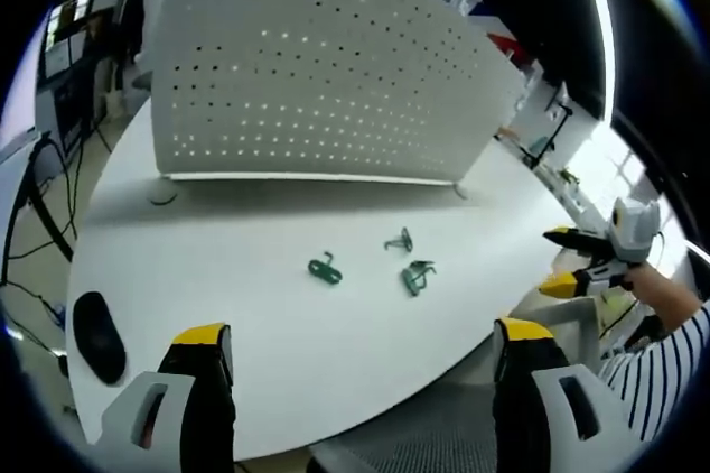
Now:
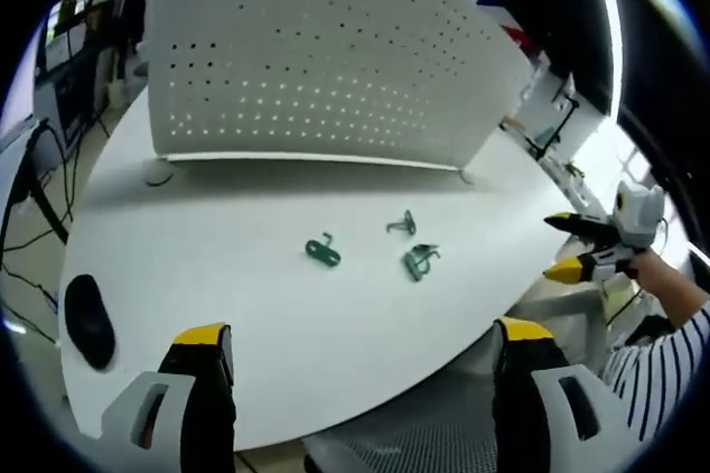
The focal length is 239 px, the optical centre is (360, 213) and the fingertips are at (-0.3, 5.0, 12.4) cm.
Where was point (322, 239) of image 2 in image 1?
[323, 257]
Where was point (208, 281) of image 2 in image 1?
[213, 298]
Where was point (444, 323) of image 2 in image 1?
[439, 336]
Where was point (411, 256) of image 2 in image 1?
[409, 272]
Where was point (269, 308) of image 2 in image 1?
[272, 324]
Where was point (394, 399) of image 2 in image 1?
[394, 408]
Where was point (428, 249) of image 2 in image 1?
[424, 265]
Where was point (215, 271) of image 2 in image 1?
[220, 289]
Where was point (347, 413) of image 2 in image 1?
[350, 421]
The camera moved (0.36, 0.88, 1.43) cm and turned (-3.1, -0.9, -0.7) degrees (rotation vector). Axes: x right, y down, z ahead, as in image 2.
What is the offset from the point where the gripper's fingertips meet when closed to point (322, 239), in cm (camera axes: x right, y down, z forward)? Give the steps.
Match in image 1: (323, 257)
Lens distortion: small
Without the rotation = (323, 257) rotated by (3.1, 0.9, 0.7) degrees = (327, 243)
Disparity in x = 327 - 322 = 5 px, too small to triangulate
Estimated depth ≈ 30.6 cm
Right of the camera = (x - centre x) · depth / focal length = (322 - 360) · 30.6 / 239 = -4.9 cm
Down from the camera = (y - centre y) · depth / focal length = (239 - 213) · 30.6 / 239 = 3.3 cm
From the fingertips = (right, down, depth) - fingertips = (-4.9, 3.3, 30.6) - (-0.3, 5.0, 12.4) = (-4.6, -1.7, 18.2) cm
If I closed now, would that point be between the fingertips? no
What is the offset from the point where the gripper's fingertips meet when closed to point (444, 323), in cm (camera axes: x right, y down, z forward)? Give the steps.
Match in image 1: (439, 336)
Lens distortion: too large to triangulate
Estimated depth ≈ 28.4 cm
Right of the camera ≈ 11.3 cm
Down from the camera ≈ 14.8 cm
From the fingertips = (right, down, depth) - fingertips = (11.3, 14.8, 28.4) - (-0.3, 5.0, 12.4) = (11.6, 9.8, 16.0) cm
If I closed now, would that point be between the fingertips? no
